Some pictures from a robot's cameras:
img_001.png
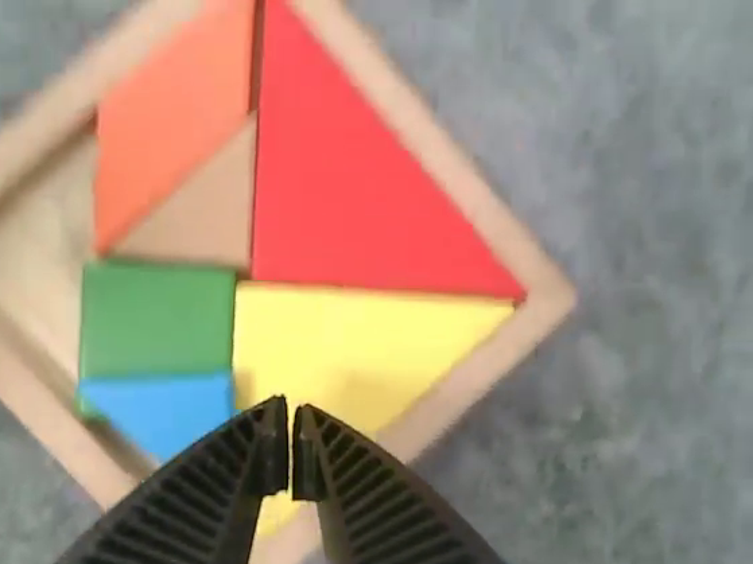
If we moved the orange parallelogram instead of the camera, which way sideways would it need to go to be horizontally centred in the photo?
Right.
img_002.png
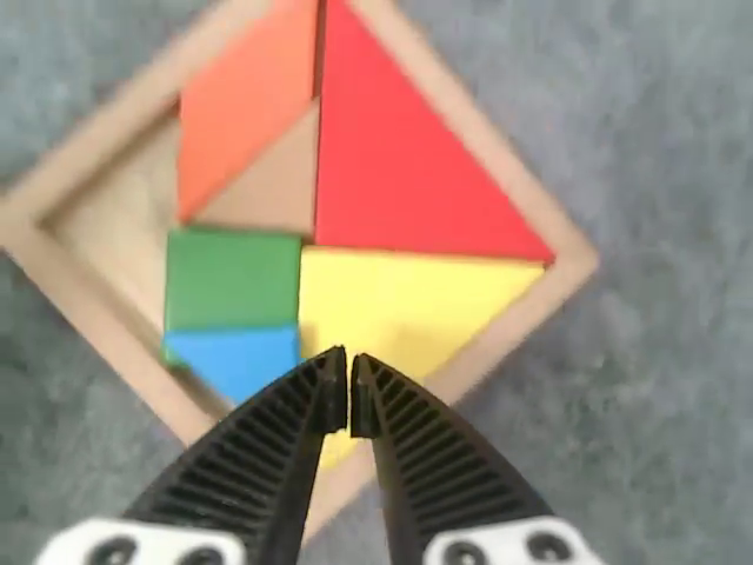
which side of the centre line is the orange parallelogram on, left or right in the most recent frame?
Left.
